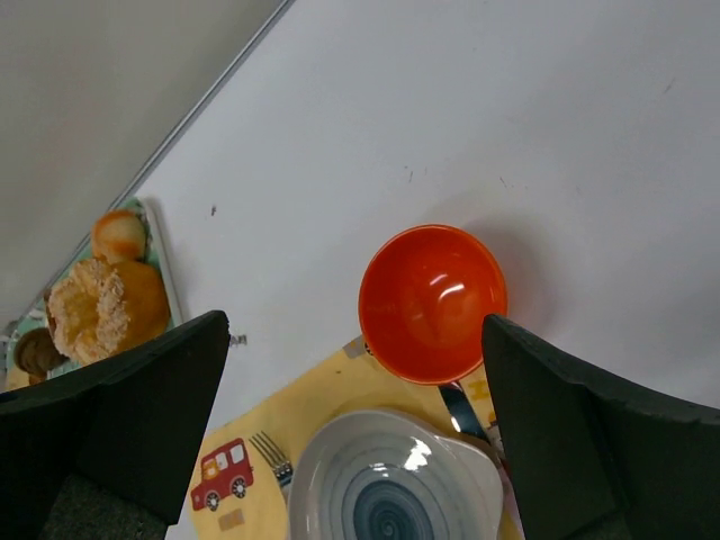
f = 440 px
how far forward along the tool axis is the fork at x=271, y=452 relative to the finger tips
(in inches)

approx. 2.2 inches

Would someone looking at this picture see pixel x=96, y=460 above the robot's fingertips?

no

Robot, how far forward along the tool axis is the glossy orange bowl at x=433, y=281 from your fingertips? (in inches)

approx. 4.9 inches

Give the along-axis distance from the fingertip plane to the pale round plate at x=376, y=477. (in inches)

approx. 0.7 inches

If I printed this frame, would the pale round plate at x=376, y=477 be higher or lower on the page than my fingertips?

lower

